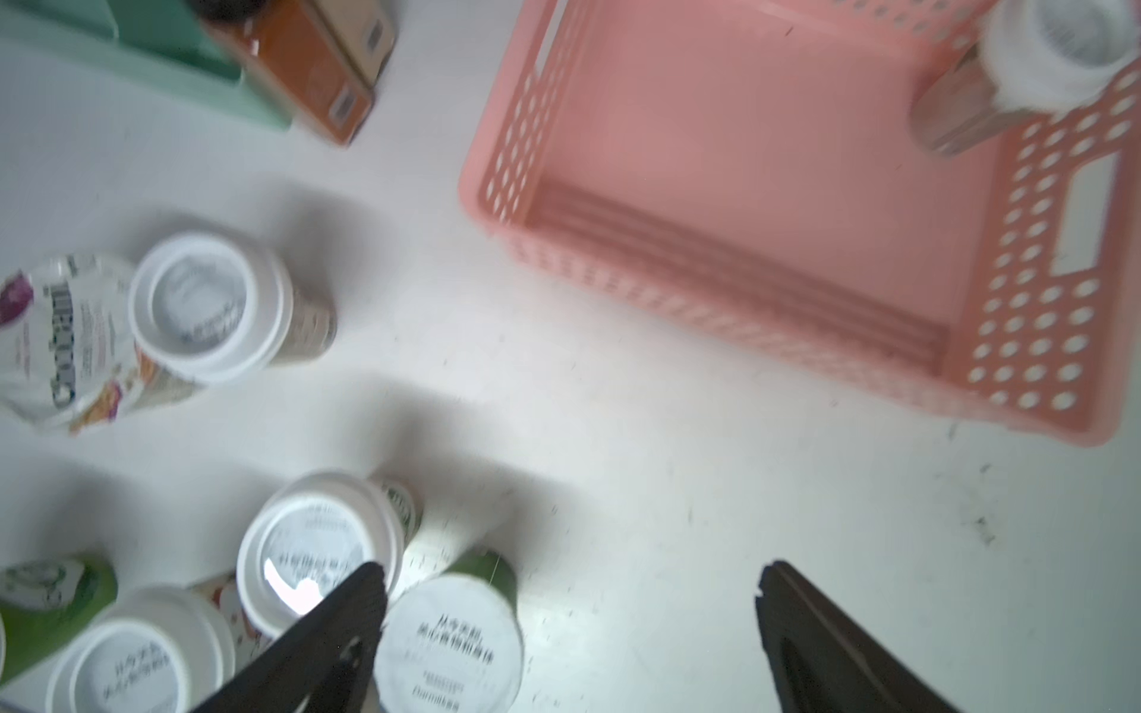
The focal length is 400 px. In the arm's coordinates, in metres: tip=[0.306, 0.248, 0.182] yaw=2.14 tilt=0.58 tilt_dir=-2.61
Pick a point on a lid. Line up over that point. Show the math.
Lid: at (309, 542)
Spot straight below the gripper: (566, 469)
Offset right in the image ≈ -0.123 m
Offset up in the image ≈ -0.022 m
Image right, in the arm's axes = (cos(yaw), sin(yaw)) = (cos(2.14), sin(2.14)) = (-0.539, 0.842)
Image up, in the arm's axes = (-sin(yaw), cos(yaw)) = (-0.842, -0.539)
Move = offset right × image right + offset up × image up = -0.123 × (-0.539, 0.842) + (-0.022) × (-0.842, -0.539) = (0.085, -0.092) m
Goal = tip + move = (0.306, 0.248) + (0.085, -0.092) = (0.391, 0.156) m
Length of the move = √(0.085² + (-0.092)²) = 0.125 m
Lined up to begin with (within 0.02 m)? 0.125 ≥ 0.02, so no
